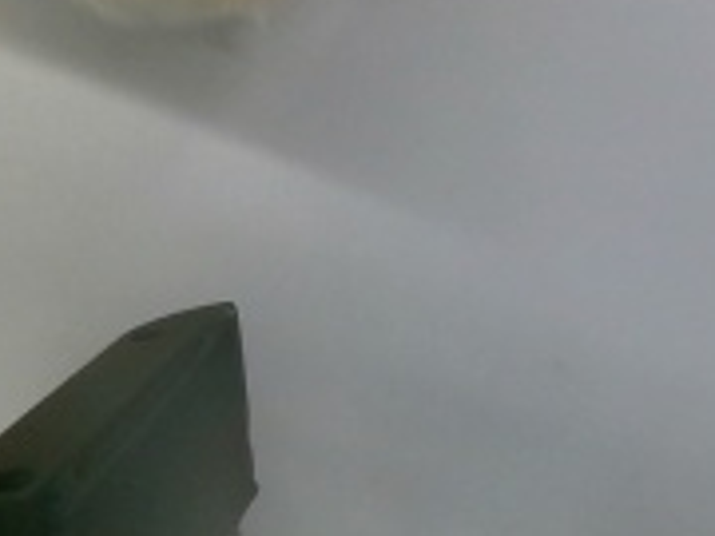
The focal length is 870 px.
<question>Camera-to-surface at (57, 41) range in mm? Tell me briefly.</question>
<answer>Around 328 millimeters.</answer>
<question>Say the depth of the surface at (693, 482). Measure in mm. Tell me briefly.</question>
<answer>Estimated at 343 millimeters.</answer>
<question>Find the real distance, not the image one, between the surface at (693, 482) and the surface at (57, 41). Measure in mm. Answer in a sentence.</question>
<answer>The distance is about 295 millimeters.</answer>
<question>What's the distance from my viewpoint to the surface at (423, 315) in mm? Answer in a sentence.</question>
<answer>Its depth is about 337 millimeters.</answer>
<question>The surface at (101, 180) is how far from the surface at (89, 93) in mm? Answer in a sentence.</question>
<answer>That's roughly 31 millimeters.</answer>
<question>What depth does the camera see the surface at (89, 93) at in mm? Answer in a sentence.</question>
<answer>It's roughly 330 millimeters from the lens.</answer>
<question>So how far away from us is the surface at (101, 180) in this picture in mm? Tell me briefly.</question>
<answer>Close to 335 millimeters.</answer>
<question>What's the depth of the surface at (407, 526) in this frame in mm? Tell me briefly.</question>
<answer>Maybe 351 millimeters.</answer>
